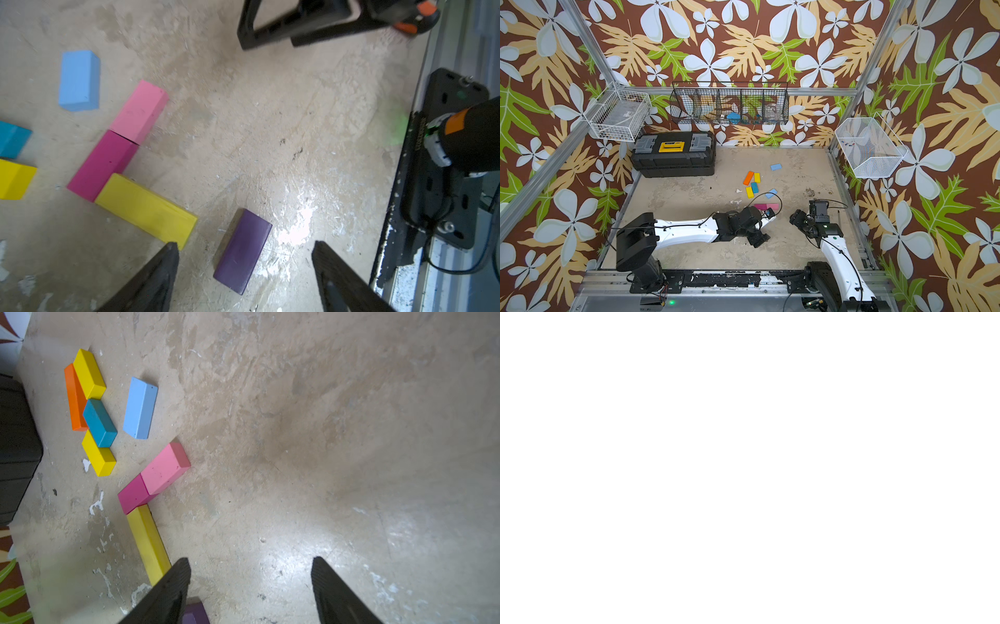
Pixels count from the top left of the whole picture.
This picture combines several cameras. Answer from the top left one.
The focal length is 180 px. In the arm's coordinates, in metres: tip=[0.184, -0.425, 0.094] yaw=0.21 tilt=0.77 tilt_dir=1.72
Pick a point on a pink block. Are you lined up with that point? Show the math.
Pink block: at (140, 111)
Spot straight below the gripper: (244, 235)
Offset right in the image ≈ -0.107 m
Offset up in the image ≈ 0.112 m
Image right, in the arm's axes = (cos(yaw), sin(yaw)) = (cos(0.21), sin(0.21)) = (0.978, 0.208)
Image up, in the arm's axes = (-sin(yaw), cos(yaw)) = (-0.208, 0.978)
Move = offset right × image right + offset up × image up = -0.107 × (0.978, 0.208) + 0.112 × (-0.208, 0.978) = (-0.128, 0.087) m
New position = tip + move = (0.184, -0.425) + (-0.128, 0.087) = (0.056, -0.338) m
Length of the move = √((-0.128)² + 0.087²) = 0.155 m
Lined up (within 0.02 m)? 0.155 ≥ 0.02, so no
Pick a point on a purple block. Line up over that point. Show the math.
Purple block: at (242, 254)
Spot straight below the gripper: (244, 235)
Offset right in the image ≈ -0.002 m
Offset up in the image ≈ -0.015 m
Image right, in the arm's axes = (cos(yaw), sin(yaw)) = (cos(0.21), sin(0.21)) = (0.978, 0.208)
Image up, in the arm's axes = (-sin(yaw), cos(yaw)) = (-0.208, 0.978)
Move = offset right × image right + offset up × image up = -0.002 × (0.978, 0.208) + (-0.015) × (-0.208, 0.978) = (0.001, -0.015) m
New position = tip + move = (0.184, -0.425) + (0.001, -0.015) = (0.185, -0.440) m
Length of the move = √(0.001² + (-0.015)²) = 0.015 m
Already lined up (within 0.02 m)? 0.015 < 0.02, so yes
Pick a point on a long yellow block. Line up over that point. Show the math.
Long yellow block: at (146, 208)
Spot straight below the gripper: (244, 235)
Offset right in the image ≈ -0.089 m
Offset up in the image ≈ 0.023 m
Image right, in the arm's axes = (cos(yaw), sin(yaw)) = (cos(0.21), sin(0.21)) = (0.978, 0.208)
Image up, in the arm's axes = (-sin(yaw), cos(yaw)) = (-0.208, 0.978)
Move = offset right × image right + offset up × image up = -0.089 × (0.978, 0.208) + 0.023 × (-0.208, 0.978) = (-0.092, 0.004) m
New position = tip + move = (0.184, -0.425) + (-0.092, 0.004) = (0.092, -0.421) m
Length of the move = √((-0.092)² + 0.004²) = 0.092 m
Already lined up (within 0.02 m)? 0.092 ≥ 0.02, so no
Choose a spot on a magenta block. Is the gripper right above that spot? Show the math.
Magenta block: at (103, 164)
Spot straight below the gripper: (244, 235)
Offset right in the image ≈ -0.133 m
Offset up in the image ≈ 0.059 m
Image right, in the arm's axes = (cos(yaw), sin(yaw)) = (cos(0.21), sin(0.21)) = (0.978, 0.208)
Image up, in the arm's axes = (-sin(yaw), cos(yaw)) = (-0.208, 0.978)
Move = offset right × image right + offset up × image up = -0.133 × (0.978, 0.208) + 0.059 × (-0.208, 0.978) = (-0.142, 0.030) m
New position = tip + move = (0.184, -0.425) + (-0.142, 0.030) = (0.042, -0.395) m
Length of the move = √((-0.142)² + 0.030²) = 0.145 m
Lined up (within 0.02 m)? 0.145 ≥ 0.02, so no
